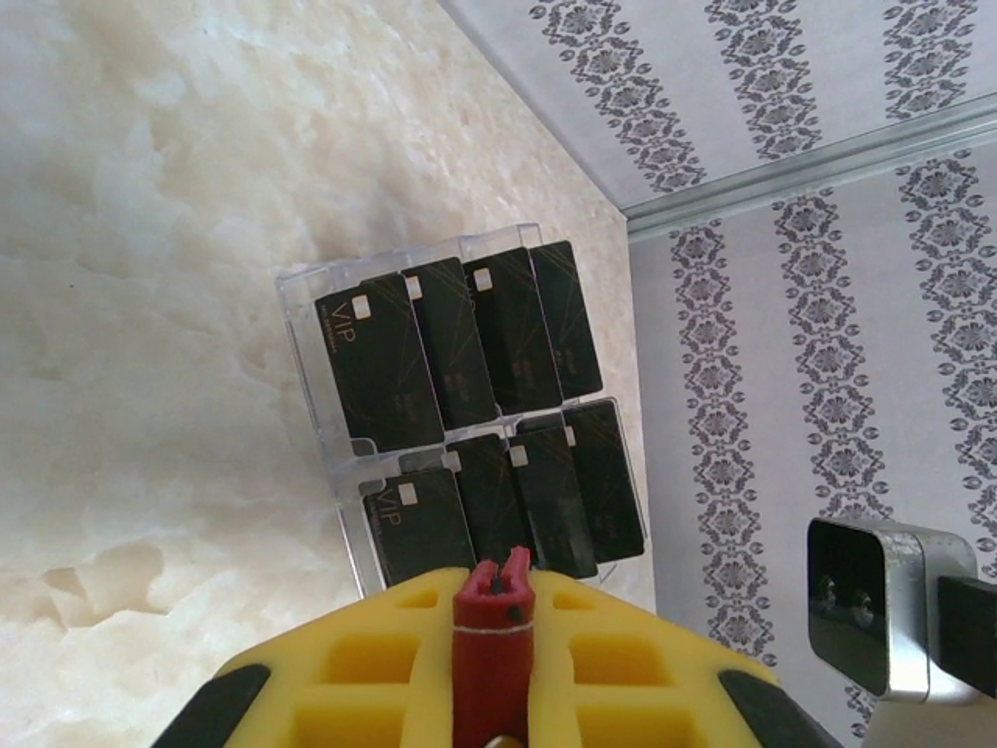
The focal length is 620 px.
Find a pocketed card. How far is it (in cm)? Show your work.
Pixel: (438, 287)
Opposite edges: (431, 264), (473, 422)
Span in the image = √((473 - 431)² + (422 - 264)²) = 163 px
Physical span ≈ 8.2 cm
Depth = focal length · physical span / span in the image = 620 · 8.2 / 163 = 31.2 cm
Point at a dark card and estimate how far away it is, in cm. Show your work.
Pixel: (555, 268)
Opposite edges: (550, 245), (584, 392)
Span in the image = √((584 - 550)² + (392 - 245)²) = 151 px
Physical span ≈ 8.2 cm
Depth = focal length · physical span / span in the image = 620 · 8.2 / 151 = 33.7 cm
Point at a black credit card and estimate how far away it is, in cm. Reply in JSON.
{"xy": [421, 536], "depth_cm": 31.4}
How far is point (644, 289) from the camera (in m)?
0.850
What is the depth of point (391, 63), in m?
0.412
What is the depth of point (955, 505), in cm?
60.4
